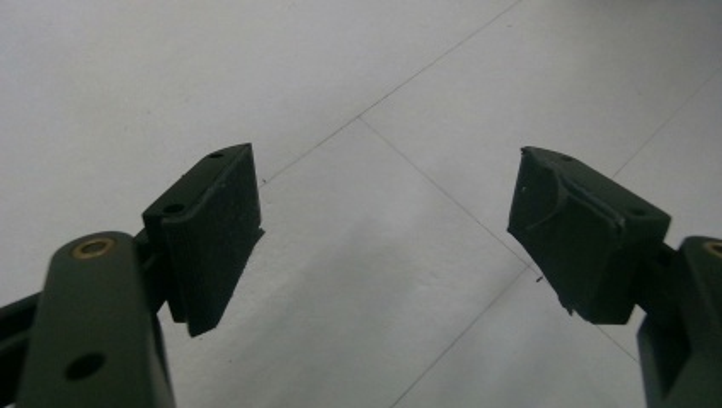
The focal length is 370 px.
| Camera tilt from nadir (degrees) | 26 degrees |
